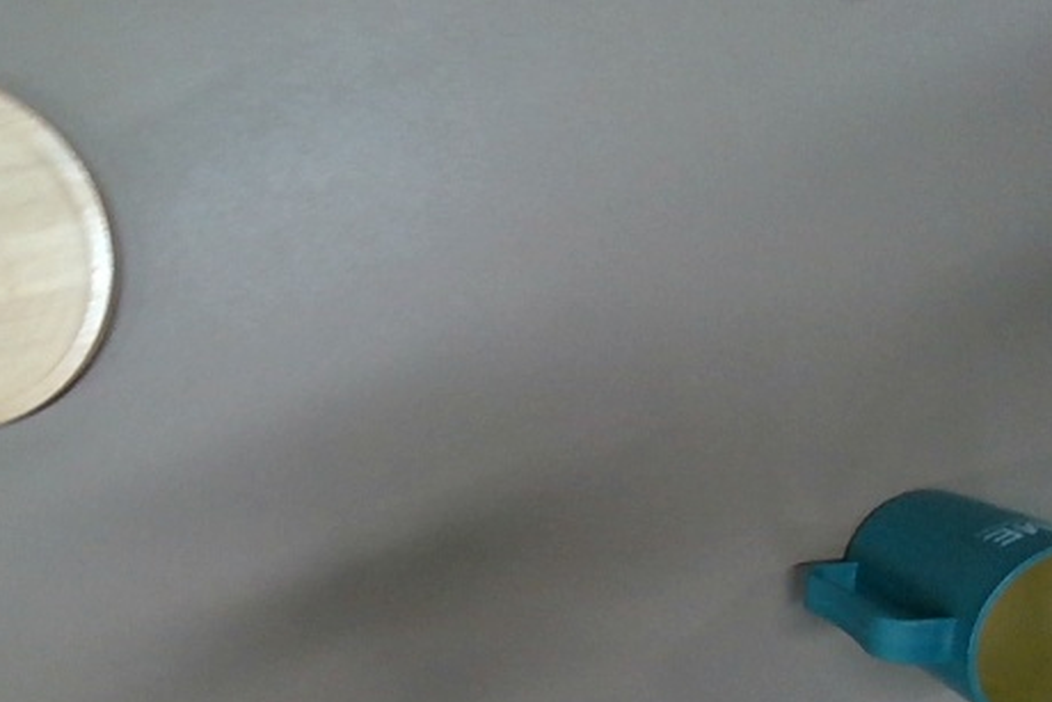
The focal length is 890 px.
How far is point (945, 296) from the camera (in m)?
0.387
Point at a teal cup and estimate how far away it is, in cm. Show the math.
Pixel: (1009, 625)
Edges: (960, 692), (1012, 511)
Apparent size = √((1012 - 960)² + (692 - 511)²) = 188 px
True size ≈ 7.5 cm
Depth = focal length · true size / apparent size = 890 · 7.5 / 188 = 35.5 cm
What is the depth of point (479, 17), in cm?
34.7
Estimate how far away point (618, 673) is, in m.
0.414
